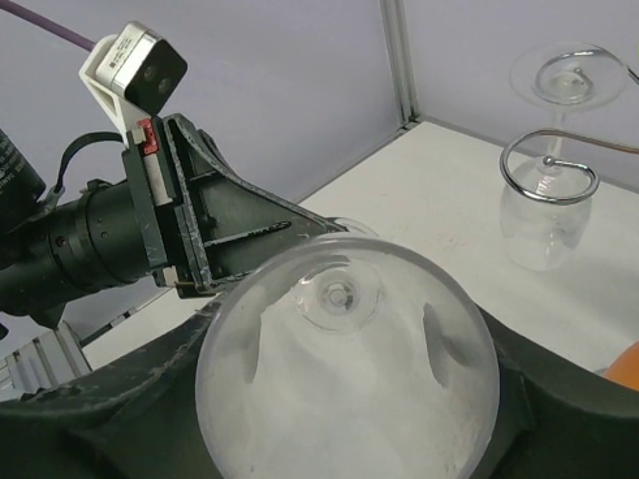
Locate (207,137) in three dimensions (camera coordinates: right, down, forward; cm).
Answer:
(-6.8, -6.2, 31.4)

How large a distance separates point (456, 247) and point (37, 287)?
52.9 cm

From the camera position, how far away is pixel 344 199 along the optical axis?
83.7cm

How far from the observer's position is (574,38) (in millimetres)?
664

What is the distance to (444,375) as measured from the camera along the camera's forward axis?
0.359 feet

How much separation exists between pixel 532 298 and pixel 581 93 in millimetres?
351

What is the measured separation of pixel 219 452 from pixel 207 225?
20.3 cm

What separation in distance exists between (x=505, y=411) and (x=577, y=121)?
2.514 feet

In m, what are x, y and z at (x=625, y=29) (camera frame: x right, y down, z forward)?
(0.382, -0.263, 0.606)

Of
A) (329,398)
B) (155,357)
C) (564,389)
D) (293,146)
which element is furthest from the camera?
(293,146)

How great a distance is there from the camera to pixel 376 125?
100.4cm

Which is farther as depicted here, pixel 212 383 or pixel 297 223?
pixel 297 223

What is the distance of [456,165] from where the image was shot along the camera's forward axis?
2.737 ft

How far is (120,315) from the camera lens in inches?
31.12

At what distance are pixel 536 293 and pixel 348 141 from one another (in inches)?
19.76

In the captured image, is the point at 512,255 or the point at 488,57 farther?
the point at 488,57

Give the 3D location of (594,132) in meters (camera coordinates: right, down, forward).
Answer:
(0.404, -0.158, 0.718)

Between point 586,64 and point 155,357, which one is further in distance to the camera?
point 586,64

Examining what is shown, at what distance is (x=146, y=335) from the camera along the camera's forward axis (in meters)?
0.711

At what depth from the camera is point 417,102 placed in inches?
39.24

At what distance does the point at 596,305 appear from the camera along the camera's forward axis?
22.17 inches

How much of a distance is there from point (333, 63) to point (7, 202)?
0.702 m

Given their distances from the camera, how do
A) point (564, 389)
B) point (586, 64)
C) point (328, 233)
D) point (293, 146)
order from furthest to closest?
point (293, 146)
point (586, 64)
point (328, 233)
point (564, 389)
